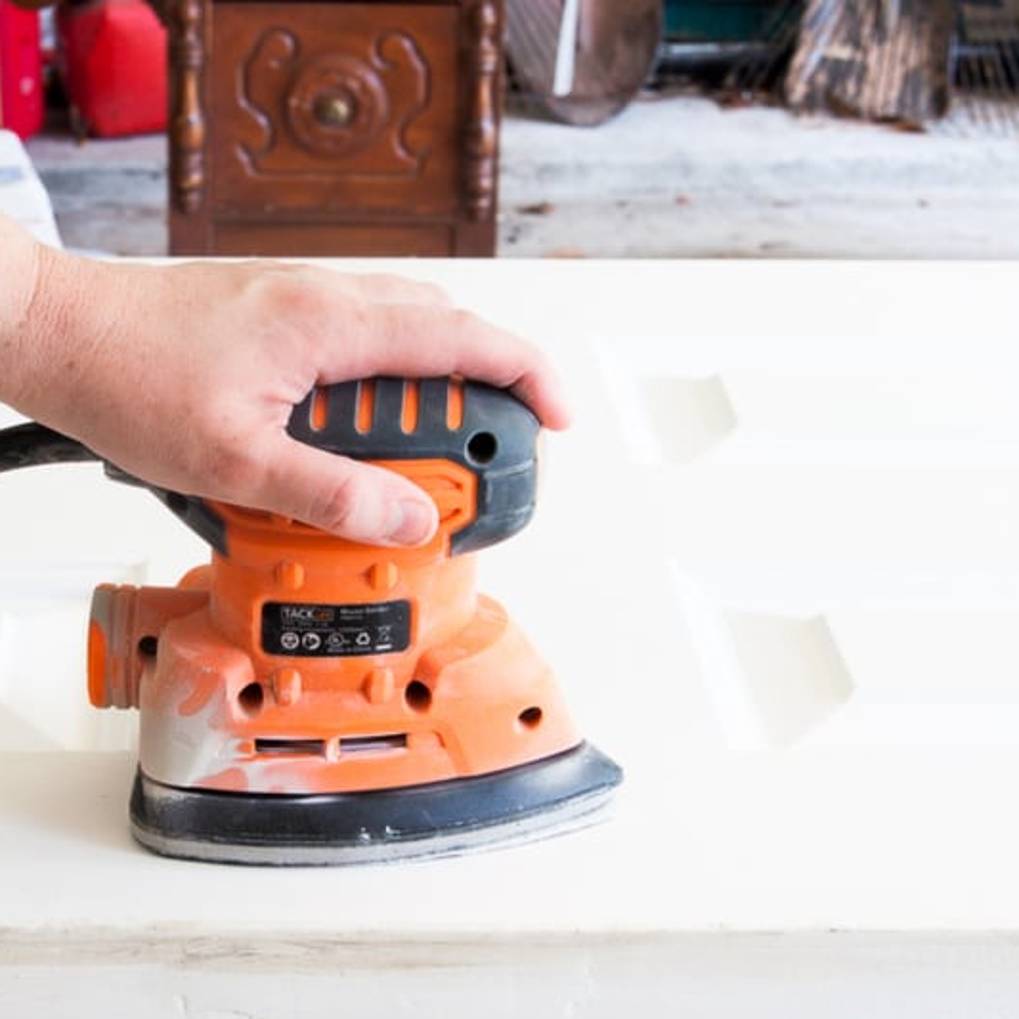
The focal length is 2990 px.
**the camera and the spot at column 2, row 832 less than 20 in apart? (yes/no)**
No

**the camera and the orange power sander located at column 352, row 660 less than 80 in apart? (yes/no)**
Yes

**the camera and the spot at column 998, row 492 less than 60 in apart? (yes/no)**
Yes

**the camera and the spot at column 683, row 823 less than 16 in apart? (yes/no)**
No

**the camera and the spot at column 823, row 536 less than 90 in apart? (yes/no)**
Yes

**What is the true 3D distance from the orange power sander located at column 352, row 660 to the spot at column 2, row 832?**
Around 4.3 in

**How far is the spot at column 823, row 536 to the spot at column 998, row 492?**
Around 2.9 in

